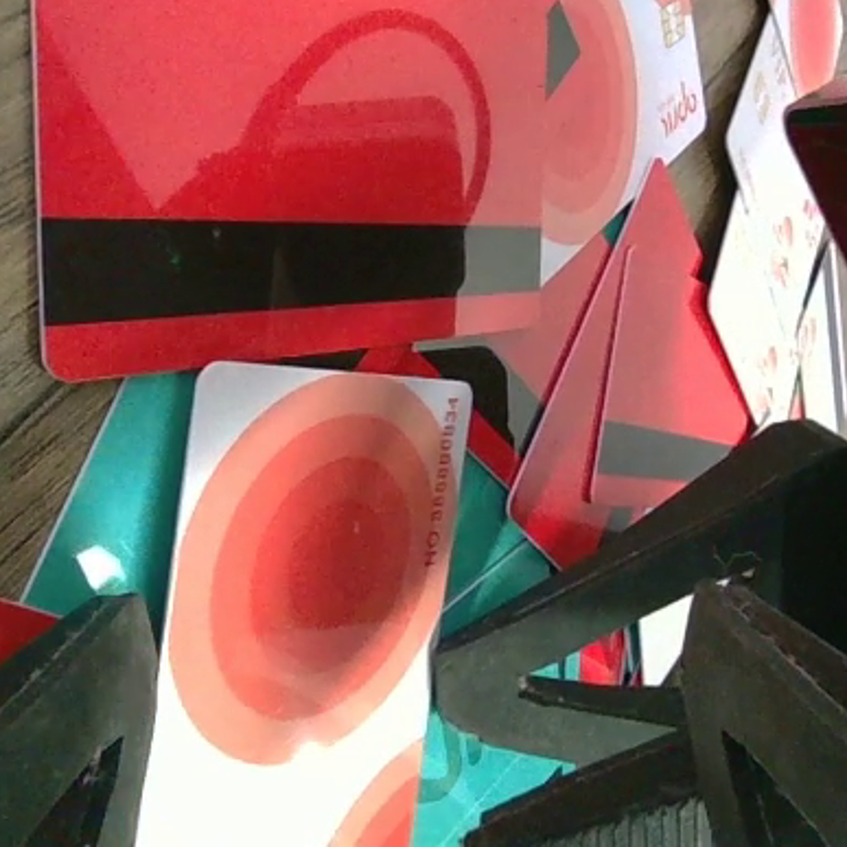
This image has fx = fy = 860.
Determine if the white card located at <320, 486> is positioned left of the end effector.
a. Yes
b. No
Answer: a
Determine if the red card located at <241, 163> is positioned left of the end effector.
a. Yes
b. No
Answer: a
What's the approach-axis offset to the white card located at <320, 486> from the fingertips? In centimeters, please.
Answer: 2.6 centimeters
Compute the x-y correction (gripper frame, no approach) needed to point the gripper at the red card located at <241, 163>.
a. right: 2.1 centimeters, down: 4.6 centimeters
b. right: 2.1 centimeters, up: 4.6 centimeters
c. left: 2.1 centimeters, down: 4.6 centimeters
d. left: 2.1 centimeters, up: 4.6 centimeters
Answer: d
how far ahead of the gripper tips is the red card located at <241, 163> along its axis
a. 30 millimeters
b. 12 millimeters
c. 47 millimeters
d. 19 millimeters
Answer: a
